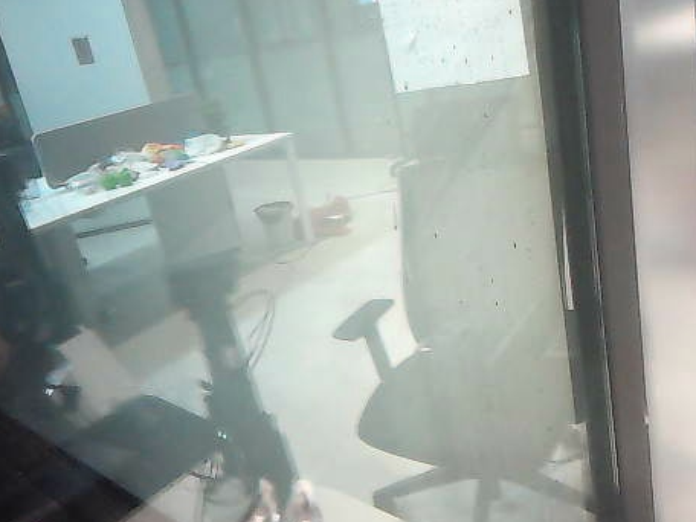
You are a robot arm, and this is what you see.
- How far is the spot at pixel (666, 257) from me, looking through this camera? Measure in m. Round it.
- Its depth is about 0.81 metres.
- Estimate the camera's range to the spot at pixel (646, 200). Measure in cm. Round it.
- It's roughly 75 centimetres from the lens.
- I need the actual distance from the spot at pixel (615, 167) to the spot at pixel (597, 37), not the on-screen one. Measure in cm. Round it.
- Straight line: 13 centimetres.
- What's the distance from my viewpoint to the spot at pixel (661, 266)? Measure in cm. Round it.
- That's 80 centimetres.
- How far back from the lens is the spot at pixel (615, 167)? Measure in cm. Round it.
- It's about 72 centimetres away.
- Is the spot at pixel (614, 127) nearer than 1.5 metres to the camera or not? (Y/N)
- Y
